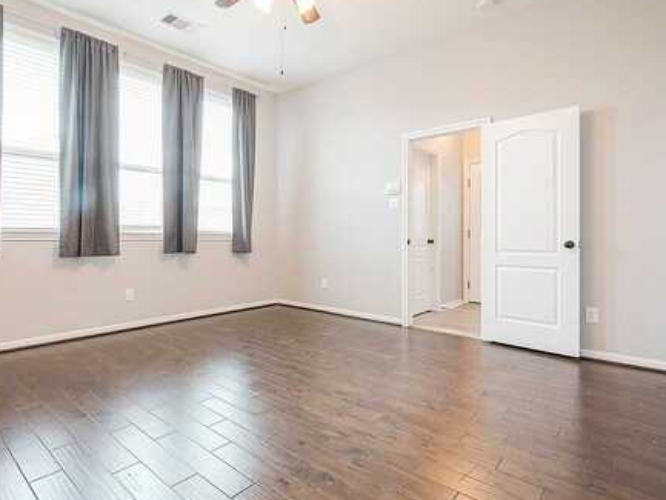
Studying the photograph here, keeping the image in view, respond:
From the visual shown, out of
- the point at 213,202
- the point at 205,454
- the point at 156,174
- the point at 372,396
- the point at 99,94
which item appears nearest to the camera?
the point at 205,454

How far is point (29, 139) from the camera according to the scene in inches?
120

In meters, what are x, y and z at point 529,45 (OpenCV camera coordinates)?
(1.76, -1.87, 3.69)

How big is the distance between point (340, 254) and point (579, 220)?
2.53 m

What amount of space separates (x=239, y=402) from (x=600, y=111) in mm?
3589

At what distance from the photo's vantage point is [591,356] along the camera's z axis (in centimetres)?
348

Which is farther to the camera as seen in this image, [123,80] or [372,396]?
[123,80]

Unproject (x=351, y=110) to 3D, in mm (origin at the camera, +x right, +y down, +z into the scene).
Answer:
(198, -1790, 4899)

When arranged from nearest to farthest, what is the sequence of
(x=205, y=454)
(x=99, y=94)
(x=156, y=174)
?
(x=205, y=454), (x=99, y=94), (x=156, y=174)

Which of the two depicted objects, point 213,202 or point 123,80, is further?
point 213,202

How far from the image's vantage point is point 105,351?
123 inches

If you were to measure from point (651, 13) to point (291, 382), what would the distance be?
386 cm

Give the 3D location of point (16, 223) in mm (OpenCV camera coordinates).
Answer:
(-2749, -225, 3000)

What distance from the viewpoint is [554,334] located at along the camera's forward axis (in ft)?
11.6

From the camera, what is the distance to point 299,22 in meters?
3.67

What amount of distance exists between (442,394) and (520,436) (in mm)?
539

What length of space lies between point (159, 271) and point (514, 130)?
385cm

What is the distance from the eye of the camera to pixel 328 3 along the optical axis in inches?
134

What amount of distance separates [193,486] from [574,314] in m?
3.19

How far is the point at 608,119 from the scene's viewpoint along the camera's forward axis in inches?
133

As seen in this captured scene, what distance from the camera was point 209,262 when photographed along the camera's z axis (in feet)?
15.5

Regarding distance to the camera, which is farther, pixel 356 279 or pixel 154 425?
pixel 356 279

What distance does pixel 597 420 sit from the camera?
7.65 feet
